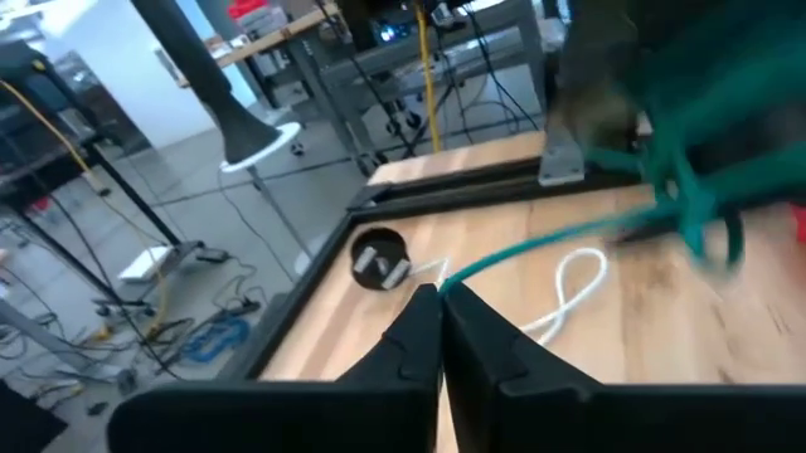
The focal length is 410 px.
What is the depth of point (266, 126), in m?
1.748
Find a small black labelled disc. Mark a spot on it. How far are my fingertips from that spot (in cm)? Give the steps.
Where the fingertips would meet: pixel (444, 301), depth ≈ 11.0 cm
Small black labelled disc: pixel (382, 263), depth ≈ 45.7 cm
Ahead = object depth − fingertip depth = 45.7 − 11.0 = 34.7 cm
Right of the fingertips ≈ -3.7 cm
Down from the fingertips ≈ 1.8 cm
Distance = √(ahead² + right² + down²) = √(34.7² + (-3.7)² + 1.8²) = 34.9 cm
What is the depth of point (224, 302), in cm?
214.5
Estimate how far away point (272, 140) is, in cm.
173.5
